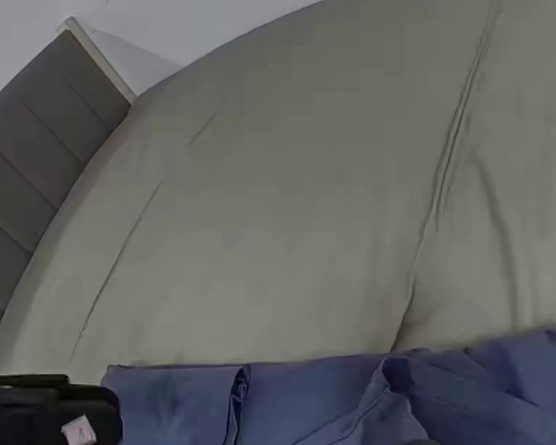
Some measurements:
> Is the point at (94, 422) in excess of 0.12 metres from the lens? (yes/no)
yes
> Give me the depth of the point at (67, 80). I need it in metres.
1.18 metres
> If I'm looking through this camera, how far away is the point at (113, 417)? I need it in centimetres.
26 centimetres
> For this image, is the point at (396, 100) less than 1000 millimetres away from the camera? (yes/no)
yes
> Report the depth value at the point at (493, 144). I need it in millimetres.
346 millimetres
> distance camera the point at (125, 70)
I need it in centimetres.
135 centimetres
